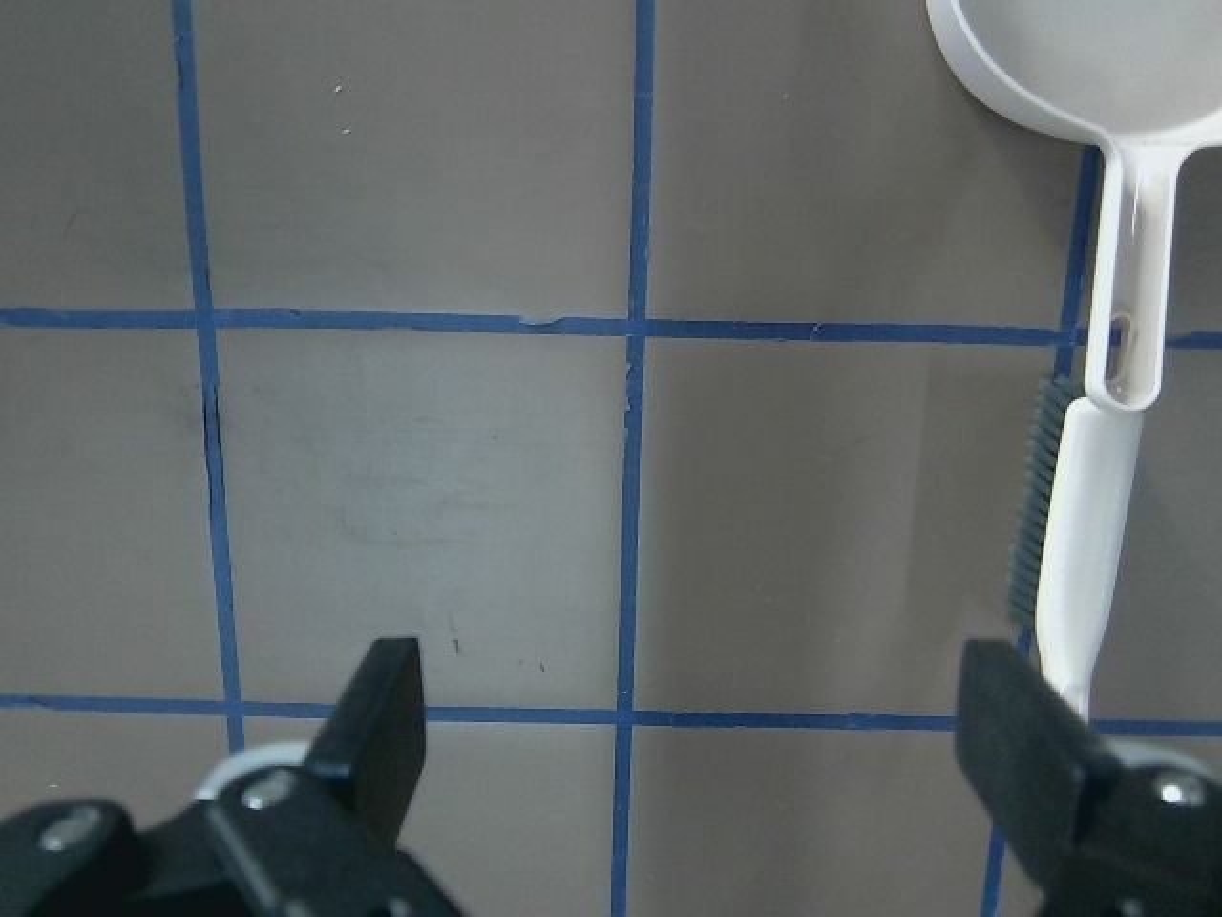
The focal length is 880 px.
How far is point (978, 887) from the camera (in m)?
0.532
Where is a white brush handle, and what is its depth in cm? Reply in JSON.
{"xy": [1096, 457], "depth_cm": 43.8}
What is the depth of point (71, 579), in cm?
51.7
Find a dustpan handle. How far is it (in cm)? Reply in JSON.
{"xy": [1138, 176], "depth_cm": 41.0}
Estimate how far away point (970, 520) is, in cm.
50.2
